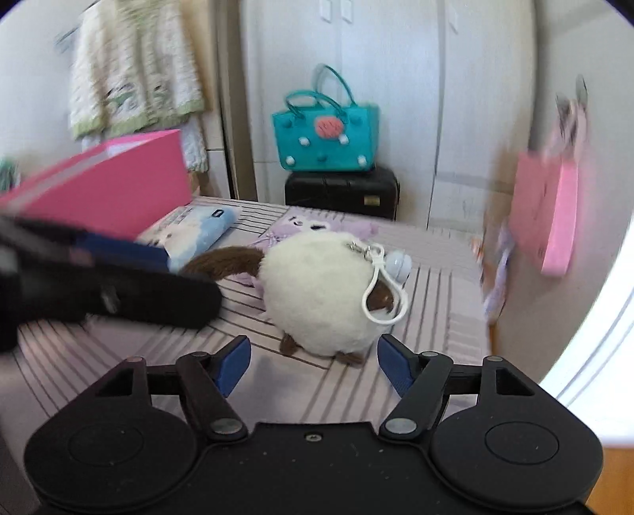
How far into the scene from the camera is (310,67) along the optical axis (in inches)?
33.16

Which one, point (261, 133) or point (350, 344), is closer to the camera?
point (350, 344)

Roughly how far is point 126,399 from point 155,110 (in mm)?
1203

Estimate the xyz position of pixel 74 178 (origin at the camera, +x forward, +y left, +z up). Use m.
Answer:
(0.211, 0.236, 0.096)

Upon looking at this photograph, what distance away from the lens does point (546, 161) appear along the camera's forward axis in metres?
0.552

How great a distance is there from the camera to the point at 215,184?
1346mm

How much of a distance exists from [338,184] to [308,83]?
1.346 feet

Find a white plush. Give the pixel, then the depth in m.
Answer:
(325, 293), 0.155 m

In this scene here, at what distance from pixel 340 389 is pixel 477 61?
3.478 ft

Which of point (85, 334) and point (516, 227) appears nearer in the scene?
point (85, 334)

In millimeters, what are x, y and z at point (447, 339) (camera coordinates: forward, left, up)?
(192, -96, -46)

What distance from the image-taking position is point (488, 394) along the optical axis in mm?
62

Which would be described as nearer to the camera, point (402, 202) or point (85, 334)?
point (85, 334)

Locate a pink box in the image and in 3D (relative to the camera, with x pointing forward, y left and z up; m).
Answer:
(115, 186), at (0.265, 0.220, 0.099)

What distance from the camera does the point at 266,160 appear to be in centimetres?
109.5

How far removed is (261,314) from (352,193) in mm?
713

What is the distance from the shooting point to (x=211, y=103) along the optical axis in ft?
3.578

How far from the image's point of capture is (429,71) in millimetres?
745

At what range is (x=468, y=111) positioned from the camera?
78.6cm
